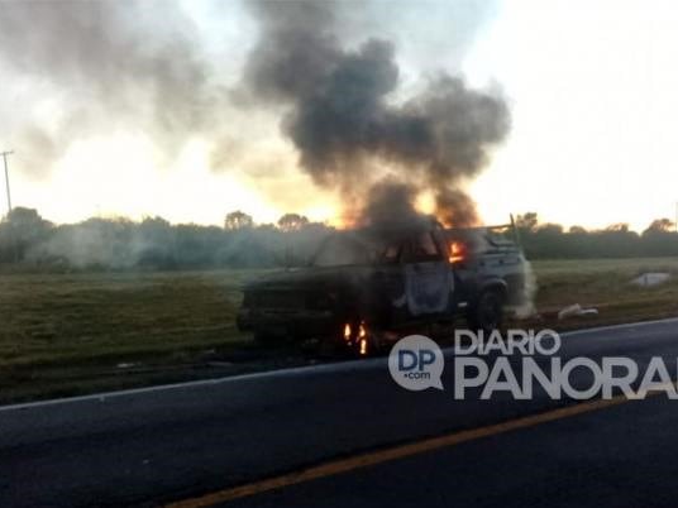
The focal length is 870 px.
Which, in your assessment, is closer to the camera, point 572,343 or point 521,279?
point 572,343

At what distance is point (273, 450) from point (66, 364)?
4.96 meters

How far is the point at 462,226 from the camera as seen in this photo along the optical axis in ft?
42.4

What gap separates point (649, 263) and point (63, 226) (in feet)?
90.0

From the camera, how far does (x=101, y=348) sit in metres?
11.2

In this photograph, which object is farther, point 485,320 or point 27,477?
point 485,320

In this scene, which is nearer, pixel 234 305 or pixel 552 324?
pixel 552 324

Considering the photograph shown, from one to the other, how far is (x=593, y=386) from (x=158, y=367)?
4.49m

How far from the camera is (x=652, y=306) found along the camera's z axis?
52.7ft

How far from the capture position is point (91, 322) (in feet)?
46.3

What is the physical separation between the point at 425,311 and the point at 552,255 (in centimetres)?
3338

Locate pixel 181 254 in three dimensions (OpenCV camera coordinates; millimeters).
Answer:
(-3225, 13, 18029)

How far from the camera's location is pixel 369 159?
40.8ft

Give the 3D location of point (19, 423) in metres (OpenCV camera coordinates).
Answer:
(-2.30, 1.23, 6.39)

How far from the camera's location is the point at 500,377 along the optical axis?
332 inches

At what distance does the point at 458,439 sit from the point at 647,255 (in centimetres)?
4467

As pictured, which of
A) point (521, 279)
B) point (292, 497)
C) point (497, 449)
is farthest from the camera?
point (521, 279)

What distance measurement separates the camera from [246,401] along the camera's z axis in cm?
725

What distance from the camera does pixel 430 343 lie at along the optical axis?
37.1ft

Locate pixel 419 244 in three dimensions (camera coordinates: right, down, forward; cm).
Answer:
(106, -13, 1145)

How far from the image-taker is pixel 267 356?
10140mm

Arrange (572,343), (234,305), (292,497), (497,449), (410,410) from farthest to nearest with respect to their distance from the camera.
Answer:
1. (234,305)
2. (572,343)
3. (410,410)
4. (497,449)
5. (292,497)

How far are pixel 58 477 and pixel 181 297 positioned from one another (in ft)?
39.2
